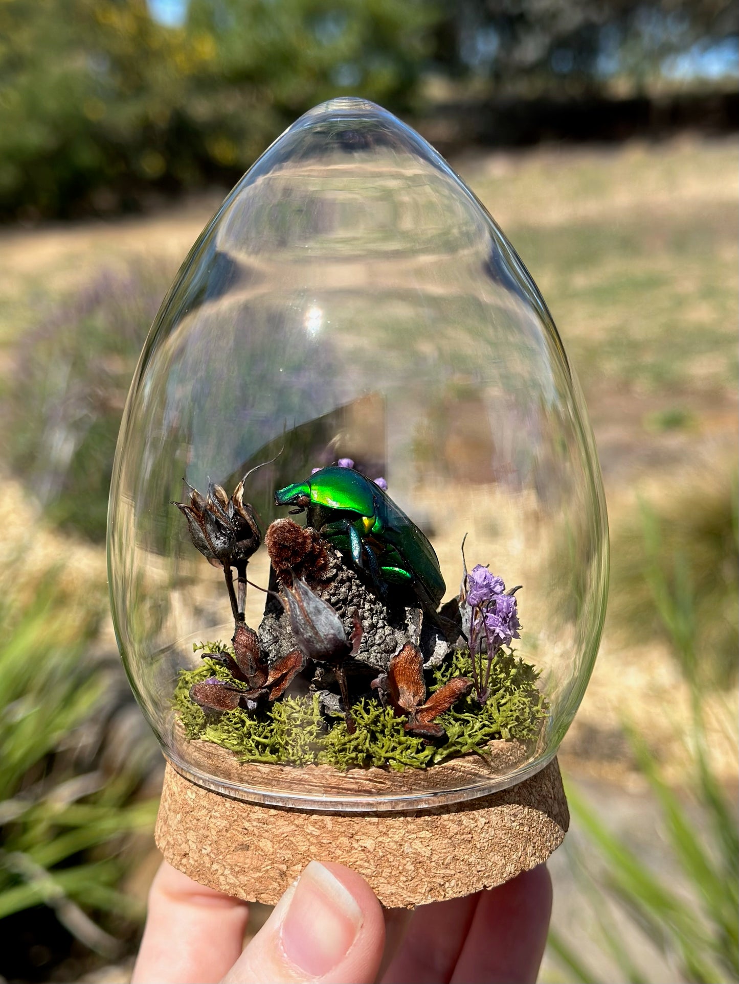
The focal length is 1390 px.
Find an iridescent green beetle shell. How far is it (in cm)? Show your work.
Position in the image: (374, 524)
Edge pixels: (312, 475), (444, 585)
Apparent size = √((444 − 312)² + (585 − 475)²) = 172 px
True size ≈ 2.7 cm
Distance = focal length × true size ÷ apparent size = 1390 × 2.7 ÷ 172 = 21.8 cm
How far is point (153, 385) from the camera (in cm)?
23.0
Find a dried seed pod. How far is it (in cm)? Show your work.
Position in the image: (416, 693)
Edge pixels: (394, 655), (443, 733)
Apparent size = √((443 − 394)² + (733 − 655)²) = 92 px
True size ≈ 1.4 cm
Distance = focal length × true size ÷ apparent size = 1390 × 1.4 ÷ 92 = 21.2 cm
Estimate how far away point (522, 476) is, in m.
0.223
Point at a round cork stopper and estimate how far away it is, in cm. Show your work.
Position in the image: (362, 841)
Edge pixels: (159, 844), (564, 836)
Apparent size = √((564 − 159)² + (844 − 836)²) = 405 px
True size ≈ 6.2 cm
Distance = focal length × true size ÷ apparent size = 1390 × 6.2 ÷ 405 = 21.3 cm
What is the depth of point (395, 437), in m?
0.221
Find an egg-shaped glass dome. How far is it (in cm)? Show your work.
Position in the image: (355, 492)
Edge pixels: (345, 98), (364, 807)
Apparent size = √((364 − 345)² + (807 − 98)²) = 709 px
True size ≈ 11.3 cm
Distance = focal length × true size ÷ apparent size = 1390 × 11.3 ÷ 709 = 22.2 cm
